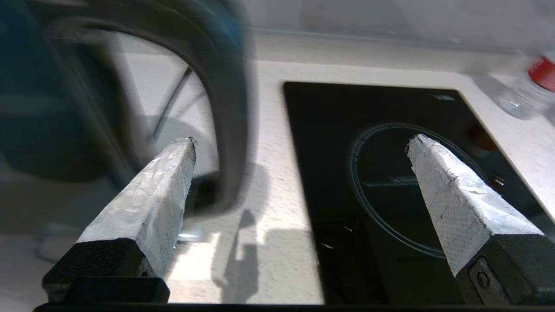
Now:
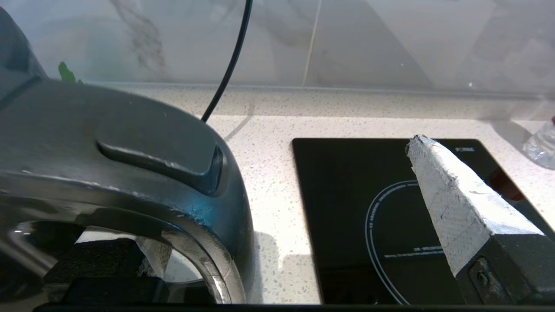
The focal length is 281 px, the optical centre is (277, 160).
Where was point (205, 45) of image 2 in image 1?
out of view
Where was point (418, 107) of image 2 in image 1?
[404, 57]
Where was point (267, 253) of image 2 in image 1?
[259, 181]
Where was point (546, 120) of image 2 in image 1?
[521, 74]
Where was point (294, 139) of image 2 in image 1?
[285, 83]
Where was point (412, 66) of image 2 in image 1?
[401, 14]
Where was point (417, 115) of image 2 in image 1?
[403, 66]
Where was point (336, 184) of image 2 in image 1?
[324, 124]
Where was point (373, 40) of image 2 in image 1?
out of view
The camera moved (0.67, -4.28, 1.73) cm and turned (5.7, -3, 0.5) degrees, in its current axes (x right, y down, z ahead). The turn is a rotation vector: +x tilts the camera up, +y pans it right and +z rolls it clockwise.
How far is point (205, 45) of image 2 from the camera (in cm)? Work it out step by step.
Match in image 1: out of view, so can't triangulate
Estimated depth ≈ 36.0 cm
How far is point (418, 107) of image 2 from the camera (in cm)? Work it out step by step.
Match in image 1: (404, 57)
Lens distortion: small
Corrected for the turn = (404, 57) rotated by (-5.7, 3, -0.5) degrees = (417, 84)
Shift in y = 84 - 107 = -23 px
Pixels from centre = 84 - 160 = -76 px
Depth = (focal length × move down - pixels from centre × move ahead) / shift = (281 × (-4.28) - (-76) × 1.73) / (-23) = (-1202.68 - (-131.48)) / (-23) = -1071.2 / (-23) = 46.6 cm
